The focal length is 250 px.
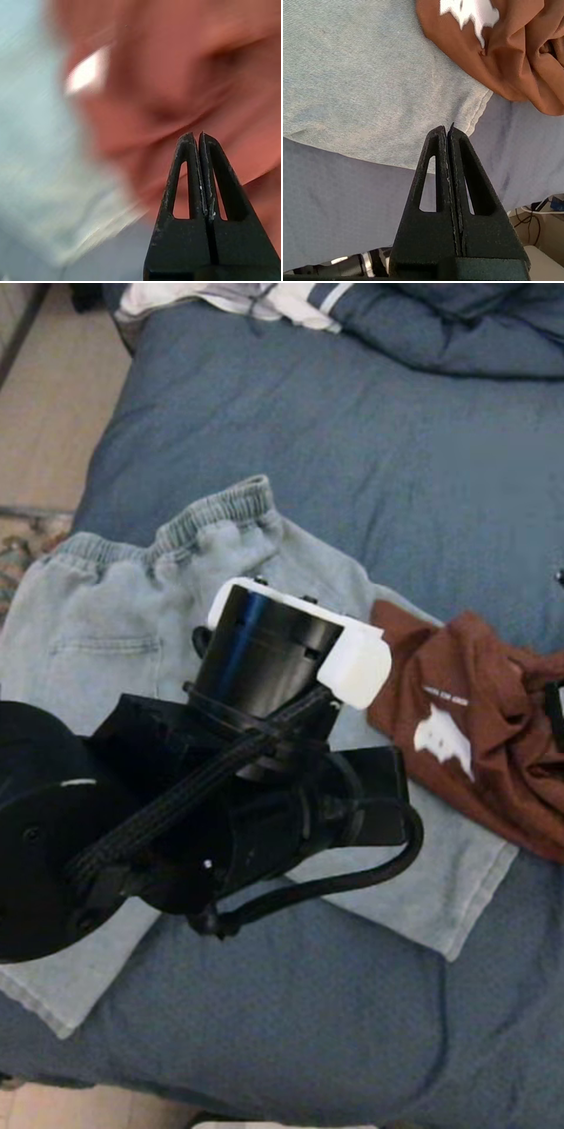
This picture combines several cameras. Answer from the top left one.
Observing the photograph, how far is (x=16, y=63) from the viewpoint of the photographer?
9.05 inches

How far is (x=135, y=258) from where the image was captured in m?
0.277

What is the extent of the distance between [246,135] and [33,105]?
187mm

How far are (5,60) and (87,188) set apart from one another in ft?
0.436

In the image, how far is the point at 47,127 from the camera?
24.4 centimetres

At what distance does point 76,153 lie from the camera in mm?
249

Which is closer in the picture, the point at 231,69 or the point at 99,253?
the point at 231,69

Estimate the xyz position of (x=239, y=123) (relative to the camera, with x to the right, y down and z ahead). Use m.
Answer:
(0.081, -0.014, 0.198)

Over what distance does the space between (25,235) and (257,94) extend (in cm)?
27.3

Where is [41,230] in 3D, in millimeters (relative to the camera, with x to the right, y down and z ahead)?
(-101, 93, 277)

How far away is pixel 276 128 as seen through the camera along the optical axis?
7.55 inches

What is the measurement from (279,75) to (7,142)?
0.248 meters

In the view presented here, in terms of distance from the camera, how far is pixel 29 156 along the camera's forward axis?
0.255m

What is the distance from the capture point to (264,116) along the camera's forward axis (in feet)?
0.638

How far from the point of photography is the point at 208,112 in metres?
0.208

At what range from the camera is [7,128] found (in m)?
0.249

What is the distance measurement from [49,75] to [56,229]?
153 millimetres

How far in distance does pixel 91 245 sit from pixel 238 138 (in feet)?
0.605

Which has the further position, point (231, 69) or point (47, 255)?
point (47, 255)

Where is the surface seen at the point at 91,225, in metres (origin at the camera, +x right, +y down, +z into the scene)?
(-0.049, 0.087, 0.265)
